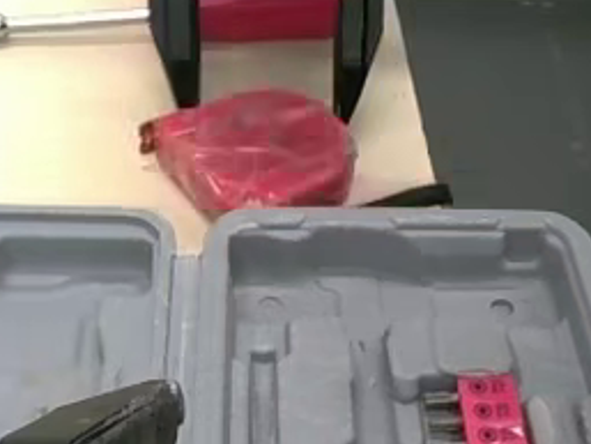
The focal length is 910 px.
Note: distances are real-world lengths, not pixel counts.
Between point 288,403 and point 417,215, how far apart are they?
0.077 meters

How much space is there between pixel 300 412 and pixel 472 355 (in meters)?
0.051

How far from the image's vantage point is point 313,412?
232mm

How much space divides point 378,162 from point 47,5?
16.5 cm

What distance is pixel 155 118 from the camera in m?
0.351

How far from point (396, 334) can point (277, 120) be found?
0.330ft

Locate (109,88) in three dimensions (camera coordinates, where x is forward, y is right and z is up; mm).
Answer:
(364, -69, 50)

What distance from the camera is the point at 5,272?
0.927 ft

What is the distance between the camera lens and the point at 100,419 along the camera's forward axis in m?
0.084

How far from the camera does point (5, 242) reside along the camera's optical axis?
0.912 ft

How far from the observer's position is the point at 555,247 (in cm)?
27.2

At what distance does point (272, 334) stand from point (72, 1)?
0.701ft

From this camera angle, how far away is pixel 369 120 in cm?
34.9

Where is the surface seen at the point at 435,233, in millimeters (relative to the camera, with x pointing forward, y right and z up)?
(277, 44, -4)

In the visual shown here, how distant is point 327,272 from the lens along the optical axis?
0.281 meters

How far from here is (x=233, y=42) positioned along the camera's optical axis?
15.11 inches

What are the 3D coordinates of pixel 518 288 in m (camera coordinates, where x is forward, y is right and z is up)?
(0.274, 0.070, -0.021)
